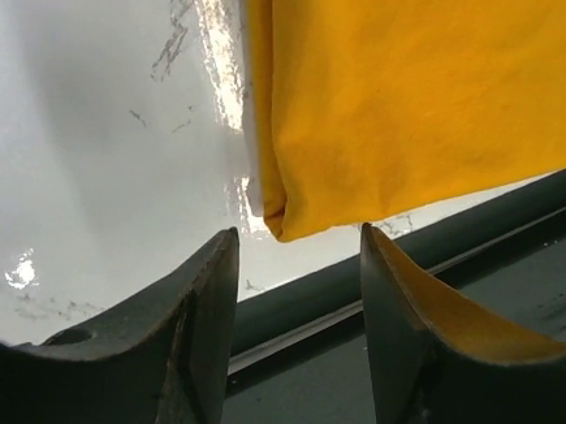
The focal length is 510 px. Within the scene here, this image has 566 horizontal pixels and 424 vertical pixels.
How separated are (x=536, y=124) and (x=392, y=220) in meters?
0.075

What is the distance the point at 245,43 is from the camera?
16.4cm

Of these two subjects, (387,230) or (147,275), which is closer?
(147,275)

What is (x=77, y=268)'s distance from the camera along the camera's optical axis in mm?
169

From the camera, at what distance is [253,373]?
0.713 feet

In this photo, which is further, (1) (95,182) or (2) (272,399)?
(2) (272,399)

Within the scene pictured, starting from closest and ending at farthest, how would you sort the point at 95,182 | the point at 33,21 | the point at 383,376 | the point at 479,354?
1. the point at 479,354
2. the point at 383,376
3. the point at 33,21
4. the point at 95,182

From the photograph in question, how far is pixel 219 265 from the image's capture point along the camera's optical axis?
114 mm

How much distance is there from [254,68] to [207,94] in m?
0.018

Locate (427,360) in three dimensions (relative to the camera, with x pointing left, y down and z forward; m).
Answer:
(-0.020, 0.020, 0.070)

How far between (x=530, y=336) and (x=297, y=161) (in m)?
0.108

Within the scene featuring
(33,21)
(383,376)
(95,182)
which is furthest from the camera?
(95,182)

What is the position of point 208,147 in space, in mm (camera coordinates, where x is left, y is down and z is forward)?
(25, -22, 172)

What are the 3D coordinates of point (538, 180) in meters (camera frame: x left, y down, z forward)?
(-0.126, -0.016, 0.247)

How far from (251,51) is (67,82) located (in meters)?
0.057

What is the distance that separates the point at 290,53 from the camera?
158 mm

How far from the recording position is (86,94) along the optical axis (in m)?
0.151

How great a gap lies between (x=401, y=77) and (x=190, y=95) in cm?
7.5

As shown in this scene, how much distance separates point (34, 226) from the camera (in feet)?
0.521

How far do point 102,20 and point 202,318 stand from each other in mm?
97

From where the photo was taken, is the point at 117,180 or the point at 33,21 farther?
the point at 117,180

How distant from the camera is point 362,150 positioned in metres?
0.185

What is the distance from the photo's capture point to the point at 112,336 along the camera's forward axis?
0.251 ft
